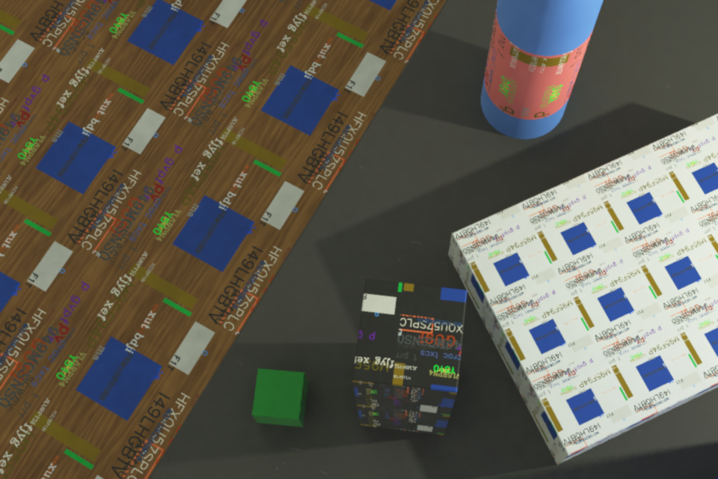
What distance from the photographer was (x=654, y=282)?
82.5cm

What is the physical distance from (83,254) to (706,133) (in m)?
1.036

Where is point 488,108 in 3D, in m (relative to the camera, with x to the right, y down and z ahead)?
(0.113, -0.115, 0.920)

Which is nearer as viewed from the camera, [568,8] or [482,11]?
[568,8]

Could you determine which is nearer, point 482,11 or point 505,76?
point 505,76

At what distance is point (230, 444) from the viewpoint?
85.0 cm

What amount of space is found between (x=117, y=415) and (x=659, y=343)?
3.092 feet

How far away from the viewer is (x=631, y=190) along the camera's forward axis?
0.851 m

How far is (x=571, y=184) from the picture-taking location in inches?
33.63

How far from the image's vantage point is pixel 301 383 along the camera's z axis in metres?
0.827

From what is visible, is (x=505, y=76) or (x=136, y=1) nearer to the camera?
(x=505, y=76)

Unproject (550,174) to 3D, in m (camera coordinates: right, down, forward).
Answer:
(0.168, -0.057, 0.918)

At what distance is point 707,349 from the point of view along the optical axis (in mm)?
806

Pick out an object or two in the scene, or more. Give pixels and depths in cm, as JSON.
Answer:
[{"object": "box", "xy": [408, 355], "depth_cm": 68.1}]

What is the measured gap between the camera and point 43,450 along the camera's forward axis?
1514 millimetres

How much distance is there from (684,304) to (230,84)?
3.407ft

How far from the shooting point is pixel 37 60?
5.655 feet

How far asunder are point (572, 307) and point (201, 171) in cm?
94.2
